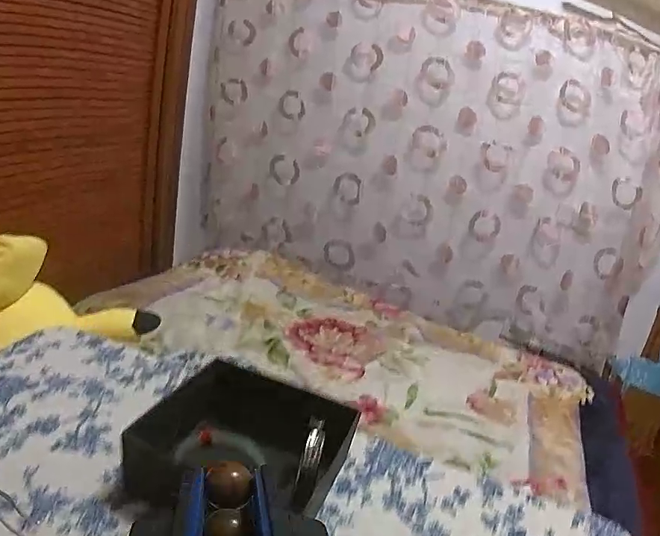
nearer of pixel x=271, y=482 and pixel x=393, y=268: pixel x=271, y=482
nearer of pixel x=216, y=308 and pixel x=509, y=198: pixel x=216, y=308
nearer of pixel x=336, y=439 and pixel x=54, y=363: pixel x=336, y=439
spatial distance pixel x=509, y=198 to pixel x=332, y=500 (m): 1.906
depth at pixel x=332, y=500 (m): 0.312
pixel x=216, y=308 → pixel x=336, y=439 length (m): 0.905
Euclidean pixel x=271, y=482–pixel x=54, y=363 (m): 0.399
